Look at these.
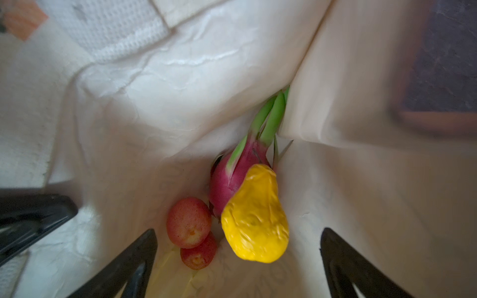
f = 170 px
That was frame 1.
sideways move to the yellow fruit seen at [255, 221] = Right 19mm.
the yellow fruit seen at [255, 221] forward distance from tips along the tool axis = 41mm.
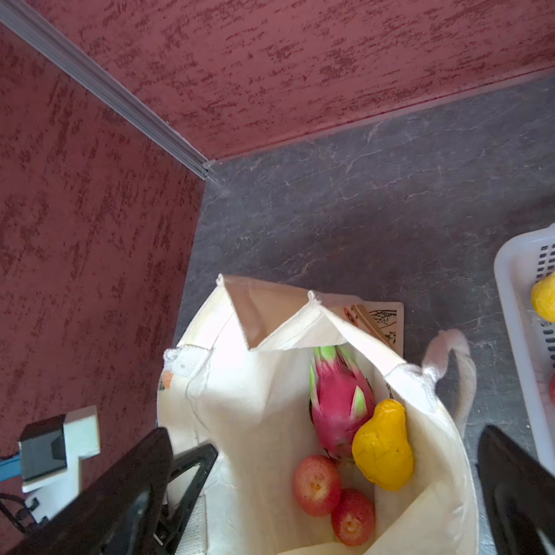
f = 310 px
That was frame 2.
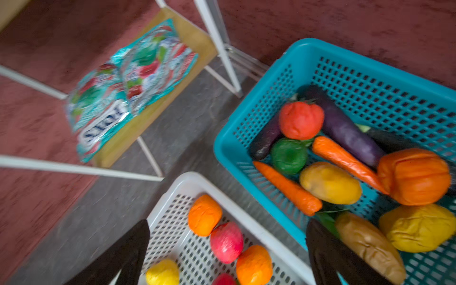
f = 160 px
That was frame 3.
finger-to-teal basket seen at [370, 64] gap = 302mm.
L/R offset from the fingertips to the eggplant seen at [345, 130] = Right 216mm.
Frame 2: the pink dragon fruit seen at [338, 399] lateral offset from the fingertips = Right 26mm.
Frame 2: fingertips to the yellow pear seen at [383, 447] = 288mm.
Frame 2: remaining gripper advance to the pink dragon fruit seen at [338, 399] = 216mm.
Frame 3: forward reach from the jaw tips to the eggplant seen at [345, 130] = 194mm.
